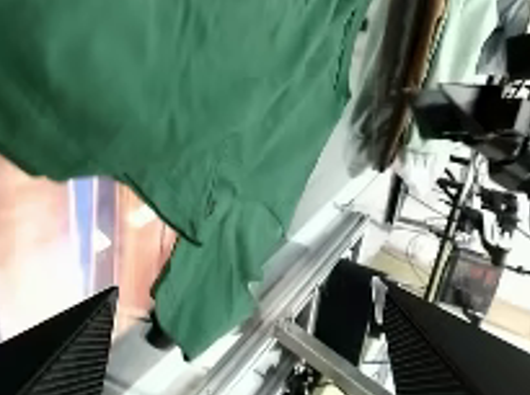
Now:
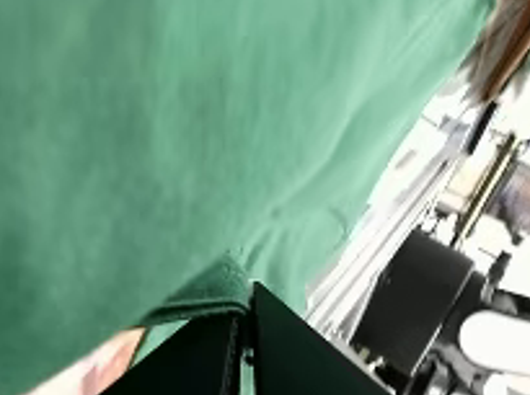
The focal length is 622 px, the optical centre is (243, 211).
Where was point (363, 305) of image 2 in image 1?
[313, 316]
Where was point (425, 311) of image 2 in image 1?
[358, 312]
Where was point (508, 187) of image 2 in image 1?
[456, 272]
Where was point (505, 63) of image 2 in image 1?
[390, 139]
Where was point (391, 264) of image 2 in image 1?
[329, 283]
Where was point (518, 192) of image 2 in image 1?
[466, 276]
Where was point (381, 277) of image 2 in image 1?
[323, 294]
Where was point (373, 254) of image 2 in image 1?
[311, 269]
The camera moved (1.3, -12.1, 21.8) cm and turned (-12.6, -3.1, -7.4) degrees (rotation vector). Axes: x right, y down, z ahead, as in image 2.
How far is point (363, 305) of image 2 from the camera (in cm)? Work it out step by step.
In image 1: (313, 316)
Lens distortion: small
With the camera's turn undone = (313, 316) rotated by (12.6, 3.1, 7.4) degrees = (341, 189)
Parallax in y = 189 - 305 = -116 px
Pixels from centre = 189 - 211 = -22 px
Depth = (focal length * move down - pixels from centre * move ahead) / parallax = (622 * (-12.1) - (-22) * 21.8) / (-116) = (-7526.2 - (-479.6)) / (-116) = -7046.6 / (-116) = 60.7 cm
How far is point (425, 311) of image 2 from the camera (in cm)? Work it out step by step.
In image 1: (358, 312)
Lens distortion: small
With the camera's turn undone = (358, 312) rotated by (12.6, 3.1, 7.4) degrees = (386, 191)
Parallax in y = 191 - 311 = -120 px
Pixels from centre = 191 - 211 = -20 px
Depth = (focal length * move down - pixels from centre * move ahead) / parallax = (622 * (-12.1) - (-20) * 21.8) / (-120) = (-7526.2 - (-436)) / (-120) = -7090.2 / (-120) = 59.1 cm
